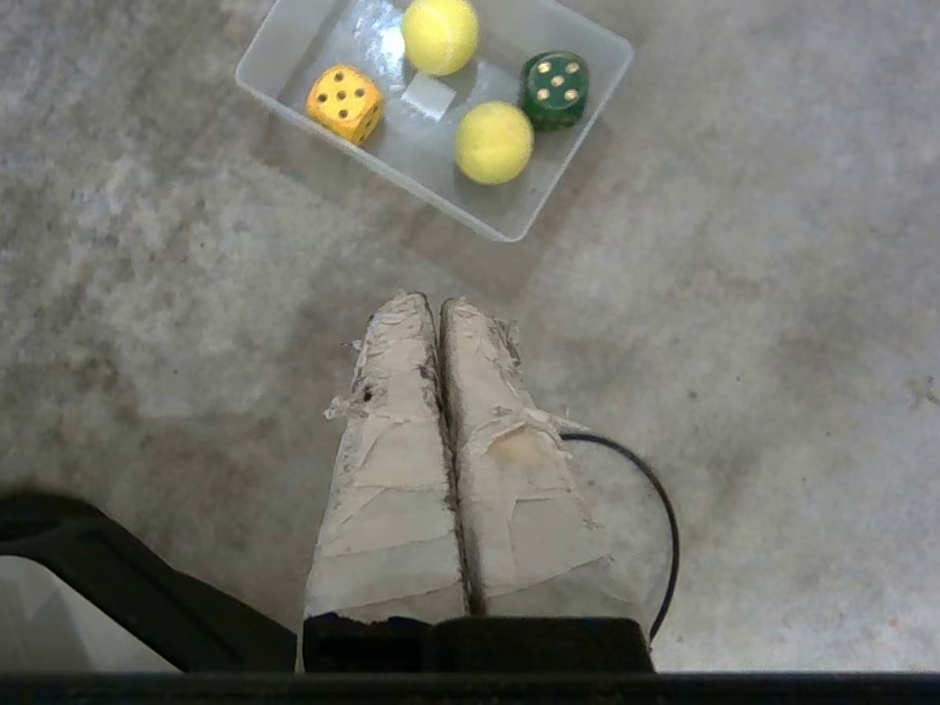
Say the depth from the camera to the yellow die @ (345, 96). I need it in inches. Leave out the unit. 20
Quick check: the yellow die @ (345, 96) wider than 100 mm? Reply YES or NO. NO
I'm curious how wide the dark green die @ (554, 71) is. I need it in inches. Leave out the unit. 2
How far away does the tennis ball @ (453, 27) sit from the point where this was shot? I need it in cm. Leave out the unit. 50
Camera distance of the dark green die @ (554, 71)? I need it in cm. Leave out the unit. 50
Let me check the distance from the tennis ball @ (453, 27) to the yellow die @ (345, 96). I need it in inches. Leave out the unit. 4
